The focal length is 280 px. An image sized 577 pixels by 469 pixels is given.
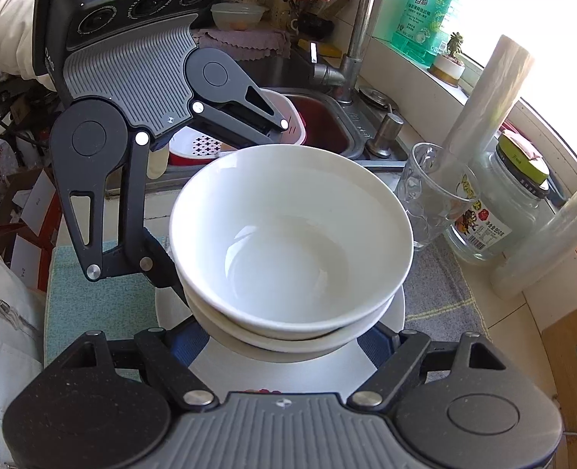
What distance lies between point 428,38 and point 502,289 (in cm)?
47.7

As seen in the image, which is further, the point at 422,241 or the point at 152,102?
the point at 422,241

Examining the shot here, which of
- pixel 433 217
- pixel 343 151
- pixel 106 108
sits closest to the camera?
pixel 106 108

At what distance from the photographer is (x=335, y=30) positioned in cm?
64.4

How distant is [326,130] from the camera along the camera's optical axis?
437 mm

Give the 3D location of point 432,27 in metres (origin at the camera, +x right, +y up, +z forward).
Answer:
(0.283, 0.409, 0.396)

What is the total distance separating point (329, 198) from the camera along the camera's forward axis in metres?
0.152

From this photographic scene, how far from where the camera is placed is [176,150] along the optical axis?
0.346 meters

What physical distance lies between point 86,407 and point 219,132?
0.518 feet

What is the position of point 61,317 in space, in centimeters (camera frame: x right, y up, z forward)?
(-20.3, -7.2, 18.7)

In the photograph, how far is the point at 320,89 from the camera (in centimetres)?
48.4

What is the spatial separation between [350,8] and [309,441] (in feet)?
2.715

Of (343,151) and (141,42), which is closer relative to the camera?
(141,42)

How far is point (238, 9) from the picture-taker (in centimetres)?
63.9

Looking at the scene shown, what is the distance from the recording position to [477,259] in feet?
0.993

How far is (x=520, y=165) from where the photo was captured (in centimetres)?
21.5

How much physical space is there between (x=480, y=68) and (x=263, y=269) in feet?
1.964

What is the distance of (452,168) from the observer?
10.94 inches

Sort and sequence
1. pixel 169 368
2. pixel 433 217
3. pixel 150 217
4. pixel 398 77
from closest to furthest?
1. pixel 169 368
2. pixel 433 217
3. pixel 150 217
4. pixel 398 77

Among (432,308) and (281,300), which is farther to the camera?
(432,308)

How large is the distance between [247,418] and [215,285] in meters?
0.084

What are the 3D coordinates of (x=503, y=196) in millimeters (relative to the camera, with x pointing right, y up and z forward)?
(230, 44, 241)

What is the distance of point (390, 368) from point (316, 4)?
0.914 m
